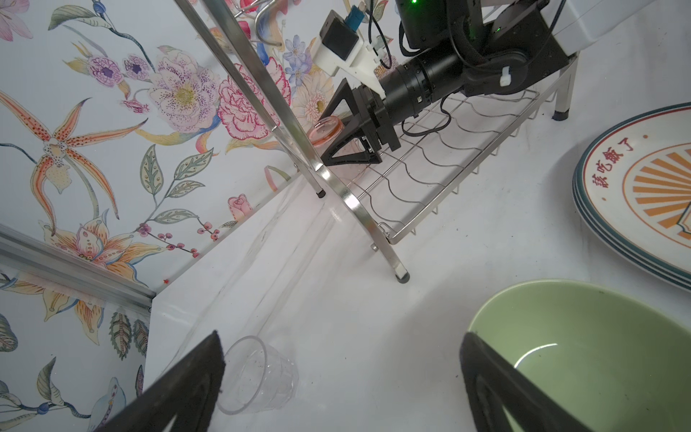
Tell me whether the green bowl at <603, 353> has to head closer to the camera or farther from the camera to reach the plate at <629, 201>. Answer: farther
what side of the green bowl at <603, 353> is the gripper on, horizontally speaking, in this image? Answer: left
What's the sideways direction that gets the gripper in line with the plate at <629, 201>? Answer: right
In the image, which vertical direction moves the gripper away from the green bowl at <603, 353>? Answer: up
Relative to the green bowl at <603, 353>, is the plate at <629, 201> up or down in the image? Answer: up
